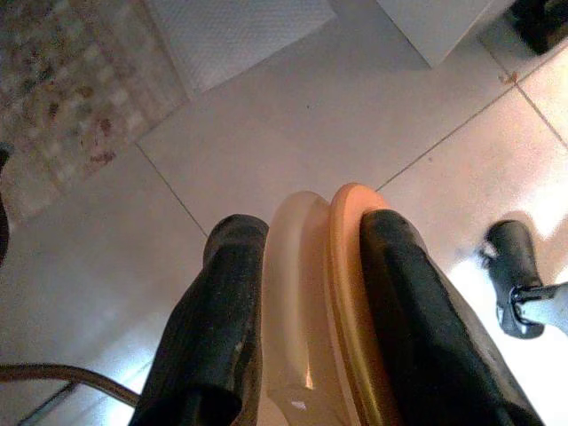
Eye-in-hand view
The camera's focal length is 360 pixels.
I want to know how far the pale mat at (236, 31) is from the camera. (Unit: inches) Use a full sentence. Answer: Relative to the camera, the pale mat at (236, 31) sits at a depth of 25.0 inches.
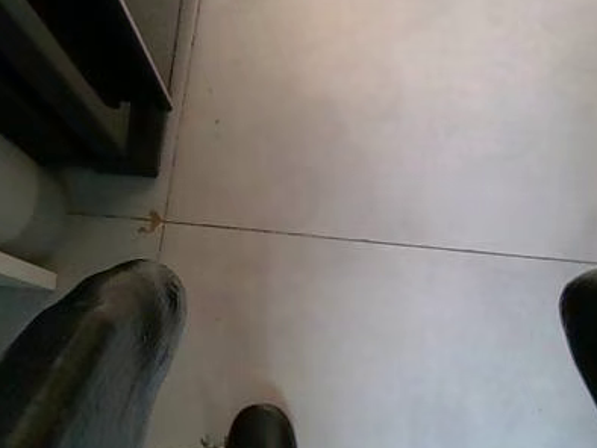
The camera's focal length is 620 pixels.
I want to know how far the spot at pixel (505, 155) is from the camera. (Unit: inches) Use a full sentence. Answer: Relative to the camera, the spot at pixel (505, 155) sits at a depth of 27.6 inches.
